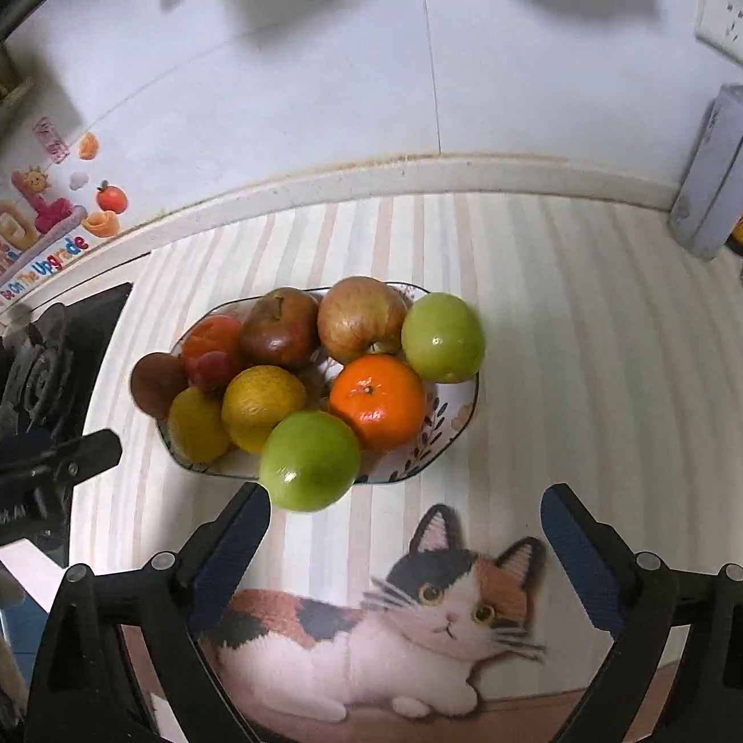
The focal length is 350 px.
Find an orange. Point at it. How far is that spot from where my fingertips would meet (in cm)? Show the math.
Where the fingertips would meet: at (407, 485), depth ≈ 12.9 cm
Orange: at (378, 403), depth ≈ 20.9 cm
Forward = object depth - fingertip depth = 20.9 - 12.9 = 8.0 cm
Right of the fingertips ≈ -1.6 cm
Down from the fingertips ≈ -2.7 cm
Total distance = sqrt(forward^2 + right^2 + down^2) = sqrt(8.0^2 + (-1.6)^2 + (-2.7)^2) = 8.6 cm
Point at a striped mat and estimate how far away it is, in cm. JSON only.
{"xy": [607, 355], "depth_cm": 25.9}
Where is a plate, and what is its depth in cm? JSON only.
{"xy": [452, 420], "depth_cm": 23.2}
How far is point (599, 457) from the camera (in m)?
0.229
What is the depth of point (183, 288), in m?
0.354
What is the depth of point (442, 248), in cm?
32.0
